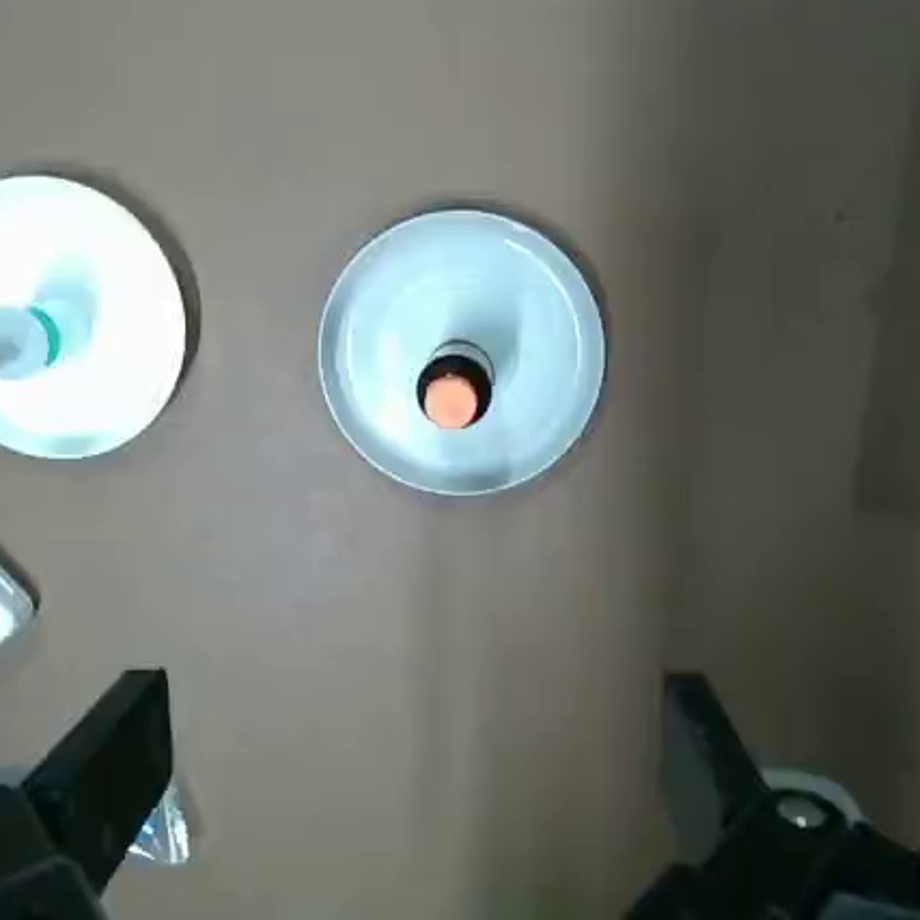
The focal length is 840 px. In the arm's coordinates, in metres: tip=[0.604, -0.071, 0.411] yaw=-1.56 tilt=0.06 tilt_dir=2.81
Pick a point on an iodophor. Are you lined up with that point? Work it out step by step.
Iodophor: at (455, 397)
Where the gripper would land: (470, 404)
Gap right in the picture ≈ -0.009 m
Gap up in the picture ≈ 0.004 m
Picture right, in the arm's axes = (cos(yaw), sin(yaw)) = (cos(-1.56), sin(-1.56)) = (0.011, -1.000)
Picture up, in the arm's axes = (-sin(yaw), cos(yaw)) = (1.000, 0.011)
Move = gap right × picture right + gap up × picture up = -0.009 × (0.011, -1.000) + 0.004 × (1.000, 0.011) = (0.004, 0.009) m
Target = tip + move = (0.604, -0.071) + (0.004, 0.009) = (0.608, -0.062) m
Distance to move = √(0.004² + 0.009²) = 0.010 m
Lined up (within 0.02 m)? 0.010 < 0.02, so yes
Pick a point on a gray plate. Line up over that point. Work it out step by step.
Gray plate: at (369, 427)
Where the gripper would land: (470, 404)
Gap right in the picture ≈ -0.071 m
Gap up in the picture ≈ -0.031 m
Picture right, in the arm's axes = (cos(yaw), sin(yaw)) = (cos(-1.56), sin(-1.56)) = (0.011, -1.000)
Picture up, in the arm's axes = (-sin(yaw), cos(yaw)) = (1.000, 0.011)
Move = gap right × picture right + gap up × picture up = -0.071 × (0.011, -1.000) + (-0.031) × (1.000, 0.011) = (-0.032, 0.071) m
Target = tip + move = (0.604, -0.071) + (-0.032, 0.071) = (0.572, 0.000) m
Distance to move = √((-0.032)² + 0.071²) = 0.078 m
Lined up before moving (within 0.02 m)? 0.078 ≥ 0.02, so no
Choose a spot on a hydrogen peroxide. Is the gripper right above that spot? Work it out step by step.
Hydrogen peroxide: at (16, 343)
Where the gripper would land: (470, 404)
Gap right in the picture ≈ -0.277 m
Gap up in the picture ≈ 0.032 m
Picture right, in the arm's axes = (cos(yaw), sin(yaw)) = (cos(-1.56), sin(-1.56)) = (0.011, -1.000)
Picture up, in the arm's axes = (-sin(yaw), cos(yaw)) = (1.000, 0.011)
Move = gap right × picture right + gap up × picture up = -0.277 × (0.011, -1.000) + 0.032 × (1.000, 0.011) = (0.029, 0.277) m
Target = tip + move = (0.604, -0.071) + (0.029, 0.277) = (0.633, 0.206) m
Distance to move = √(0.029² + 0.277²) = 0.279 m
Lined up (within 0.02 m)? 0.279 ≥ 0.02, so no
